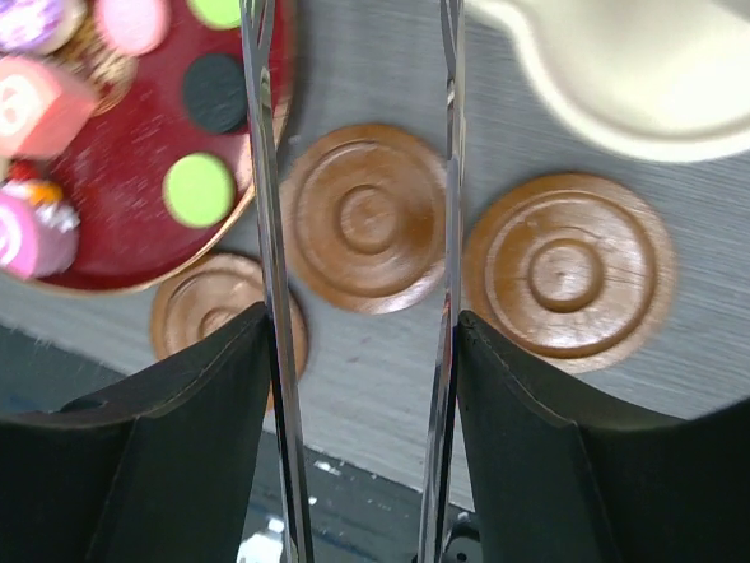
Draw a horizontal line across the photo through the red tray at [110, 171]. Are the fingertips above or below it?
below

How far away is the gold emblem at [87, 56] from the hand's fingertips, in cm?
about 28.4 centimetres

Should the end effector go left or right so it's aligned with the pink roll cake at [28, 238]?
left

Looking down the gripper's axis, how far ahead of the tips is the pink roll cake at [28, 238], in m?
about 0.123 metres

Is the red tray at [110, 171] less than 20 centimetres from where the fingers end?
no

